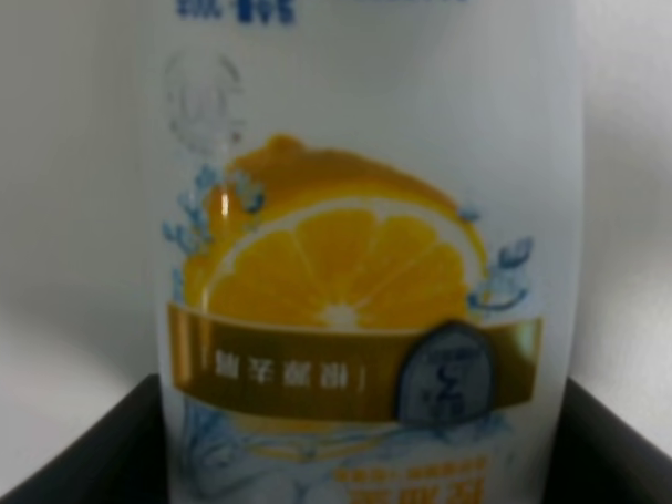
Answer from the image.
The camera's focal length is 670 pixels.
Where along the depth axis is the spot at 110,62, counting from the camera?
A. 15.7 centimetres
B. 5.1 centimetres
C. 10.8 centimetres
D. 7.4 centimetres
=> C
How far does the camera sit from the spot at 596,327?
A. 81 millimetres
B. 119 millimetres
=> B
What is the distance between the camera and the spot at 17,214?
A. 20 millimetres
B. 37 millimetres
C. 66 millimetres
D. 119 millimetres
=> D
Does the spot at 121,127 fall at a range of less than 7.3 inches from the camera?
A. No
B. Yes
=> B
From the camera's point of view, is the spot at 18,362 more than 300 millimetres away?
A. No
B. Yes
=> A
